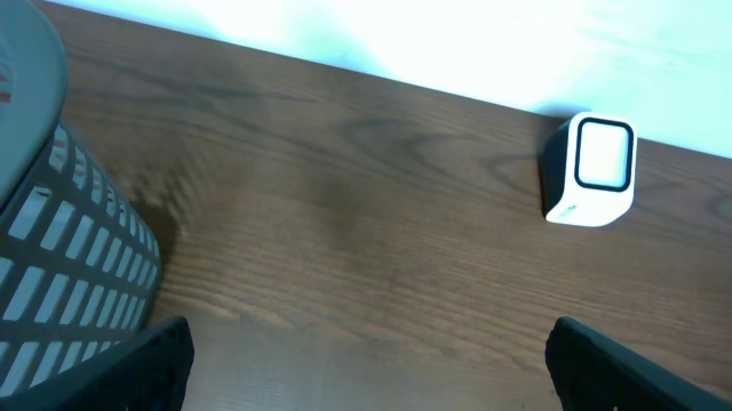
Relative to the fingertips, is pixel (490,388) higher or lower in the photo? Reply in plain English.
Pixel (490,388) is lower in the photo.
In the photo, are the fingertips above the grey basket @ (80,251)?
No.
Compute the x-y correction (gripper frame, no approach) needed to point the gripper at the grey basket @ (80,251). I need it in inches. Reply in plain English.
To center the grey basket @ (80,251) on the tool axis, the gripper moves 6.9in to the left and 2.1in down.
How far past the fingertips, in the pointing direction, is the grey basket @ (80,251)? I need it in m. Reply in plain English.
Depth-wise, along the approach, the grey basket @ (80,251) lies in front of the fingers by 0.119m.
